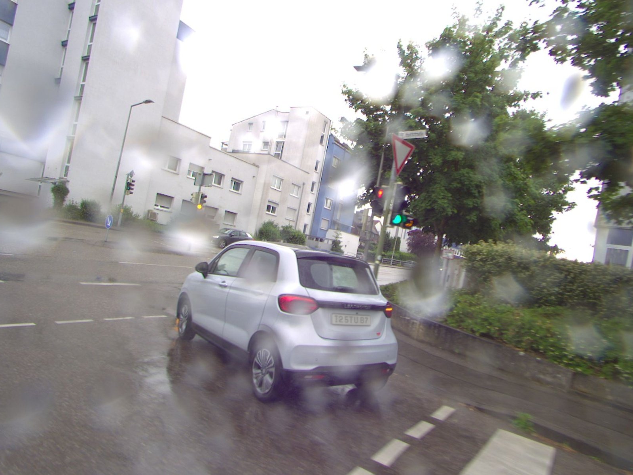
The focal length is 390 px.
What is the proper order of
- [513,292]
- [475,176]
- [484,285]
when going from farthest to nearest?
1. [475,176]
2. [484,285]
3. [513,292]

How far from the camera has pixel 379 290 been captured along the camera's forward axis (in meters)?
4.41

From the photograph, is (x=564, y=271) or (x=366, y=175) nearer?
(x=564, y=271)

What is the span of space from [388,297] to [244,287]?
1.64 m

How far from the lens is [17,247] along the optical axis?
40.2 ft

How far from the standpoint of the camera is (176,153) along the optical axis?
3387cm

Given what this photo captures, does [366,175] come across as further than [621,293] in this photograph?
Yes

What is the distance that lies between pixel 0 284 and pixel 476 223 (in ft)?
43.6

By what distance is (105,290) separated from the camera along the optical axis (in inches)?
346

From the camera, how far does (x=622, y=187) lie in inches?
275

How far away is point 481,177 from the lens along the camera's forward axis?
13028 millimetres

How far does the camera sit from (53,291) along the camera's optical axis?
764 cm

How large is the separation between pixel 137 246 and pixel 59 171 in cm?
1472

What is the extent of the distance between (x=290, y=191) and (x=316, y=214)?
24.7ft

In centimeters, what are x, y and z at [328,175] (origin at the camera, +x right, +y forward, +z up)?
(163, 5208, 797)

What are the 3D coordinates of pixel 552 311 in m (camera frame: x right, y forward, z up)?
(4.49, 7.42, -1.36)

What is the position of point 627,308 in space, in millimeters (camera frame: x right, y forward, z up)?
(5653, 7080, -1252)

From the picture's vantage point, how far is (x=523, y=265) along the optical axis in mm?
8405

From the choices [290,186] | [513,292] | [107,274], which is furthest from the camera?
[290,186]

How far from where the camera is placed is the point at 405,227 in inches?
309

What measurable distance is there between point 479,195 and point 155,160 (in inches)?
1074

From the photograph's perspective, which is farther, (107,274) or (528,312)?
(107,274)

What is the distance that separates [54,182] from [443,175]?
25.4 m
